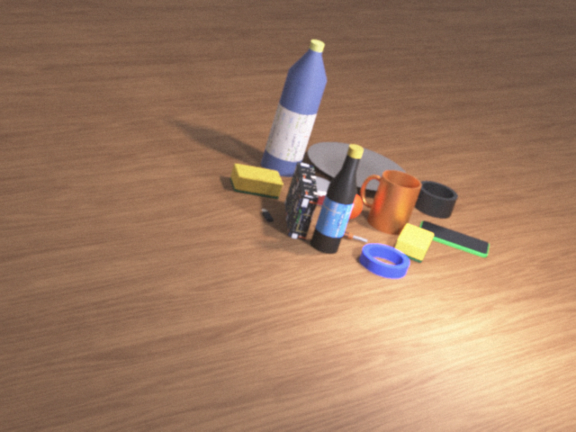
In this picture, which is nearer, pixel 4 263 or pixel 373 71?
pixel 4 263

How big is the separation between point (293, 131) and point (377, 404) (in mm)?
912

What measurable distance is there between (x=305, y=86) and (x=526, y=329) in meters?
0.727

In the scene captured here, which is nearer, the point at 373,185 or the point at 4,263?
the point at 4,263

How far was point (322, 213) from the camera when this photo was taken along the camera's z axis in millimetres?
3118

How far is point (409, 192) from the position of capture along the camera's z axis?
3.278 metres

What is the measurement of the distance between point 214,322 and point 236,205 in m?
0.523

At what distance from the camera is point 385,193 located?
10.790 ft

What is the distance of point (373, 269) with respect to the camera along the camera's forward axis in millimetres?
3118

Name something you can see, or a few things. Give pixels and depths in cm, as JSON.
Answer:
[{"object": "bottle", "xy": [337, 204], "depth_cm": 309.3}, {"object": "box", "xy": [301, 201], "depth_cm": 312.6}]

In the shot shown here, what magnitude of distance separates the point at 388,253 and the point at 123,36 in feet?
3.761

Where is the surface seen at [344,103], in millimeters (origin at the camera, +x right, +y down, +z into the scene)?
(147, -292, 3984)

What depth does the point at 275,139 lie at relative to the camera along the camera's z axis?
11.192 feet

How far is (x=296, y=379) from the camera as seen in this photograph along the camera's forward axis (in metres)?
2.652

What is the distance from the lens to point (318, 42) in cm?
335.0

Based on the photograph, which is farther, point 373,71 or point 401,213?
point 373,71

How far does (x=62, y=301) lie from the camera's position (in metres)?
2.667

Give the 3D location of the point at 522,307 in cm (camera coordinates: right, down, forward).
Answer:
(48.7, 19.0, 317.4)
